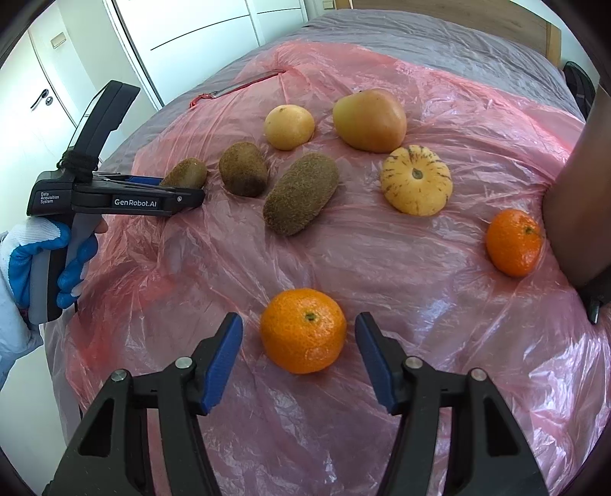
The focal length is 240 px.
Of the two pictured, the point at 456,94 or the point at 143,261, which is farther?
the point at 456,94

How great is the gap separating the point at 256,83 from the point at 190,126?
0.516 feet

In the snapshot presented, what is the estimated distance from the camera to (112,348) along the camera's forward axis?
0.411ft

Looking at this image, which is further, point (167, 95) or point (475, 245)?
point (167, 95)

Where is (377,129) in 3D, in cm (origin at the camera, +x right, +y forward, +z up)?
(6.8, 17.3, 10.8)

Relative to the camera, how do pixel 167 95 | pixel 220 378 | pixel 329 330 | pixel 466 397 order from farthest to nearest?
pixel 167 95
pixel 329 330
pixel 220 378
pixel 466 397

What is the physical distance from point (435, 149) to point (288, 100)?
7.37 inches

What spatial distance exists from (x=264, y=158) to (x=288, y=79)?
18.3 centimetres

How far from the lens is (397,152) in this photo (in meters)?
0.146

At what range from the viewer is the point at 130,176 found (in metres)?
0.199

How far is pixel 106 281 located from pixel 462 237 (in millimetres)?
297

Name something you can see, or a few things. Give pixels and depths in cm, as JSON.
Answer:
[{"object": "apple", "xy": [369, 119], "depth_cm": 17.1}, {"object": "mandarin", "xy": [304, 330], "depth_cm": 10.5}, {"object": "striped yellow fruit", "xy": [416, 180], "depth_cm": 13.8}, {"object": "round yellow fruit", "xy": [290, 127], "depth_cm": 20.2}]

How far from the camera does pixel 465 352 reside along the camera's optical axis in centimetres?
9.4

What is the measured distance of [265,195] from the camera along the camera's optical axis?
19.4 centimetres

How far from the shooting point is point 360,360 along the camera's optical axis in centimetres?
11.5

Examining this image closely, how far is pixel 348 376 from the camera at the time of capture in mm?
110

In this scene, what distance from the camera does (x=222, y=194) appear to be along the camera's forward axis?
20.5 centimetres

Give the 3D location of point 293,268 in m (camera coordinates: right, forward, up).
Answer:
(-0.003, 0.150, -0.008)
